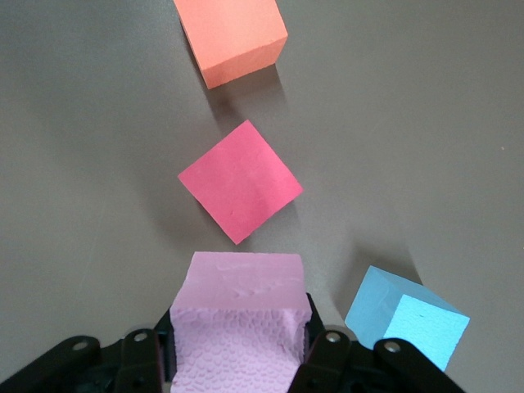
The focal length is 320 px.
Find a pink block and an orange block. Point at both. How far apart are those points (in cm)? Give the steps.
Pink block: at (241, 182), depth ≈ 21.0 cm
Orange block: at (237, 37), depth ≈ 19.8 cm
Gap across the image ≈ 9.1 cm
Depth gap = 21.0 - 19.8 = 1.2 cm
Distance = sqrt(gap across the image^2 + depth gap^2) = sqrt(9.1^2 + 1.2^2) = 9.2 cm
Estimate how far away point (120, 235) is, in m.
0.266
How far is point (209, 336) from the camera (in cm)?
12.3
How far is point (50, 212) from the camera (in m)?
0.258
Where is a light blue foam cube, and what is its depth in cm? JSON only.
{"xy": [391, 307], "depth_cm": 23.9}
